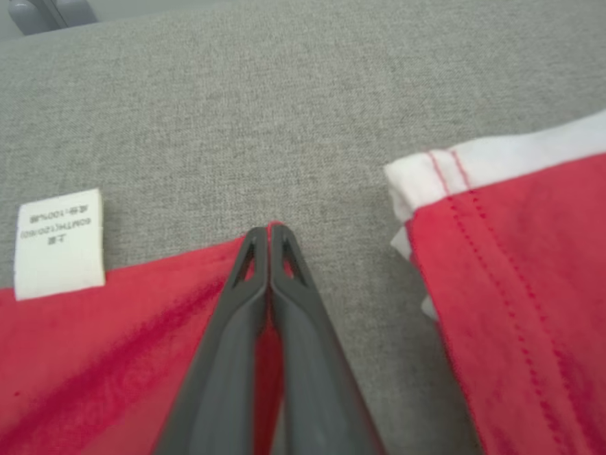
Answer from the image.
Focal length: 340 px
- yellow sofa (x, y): Not in this picture
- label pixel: (60, 245)
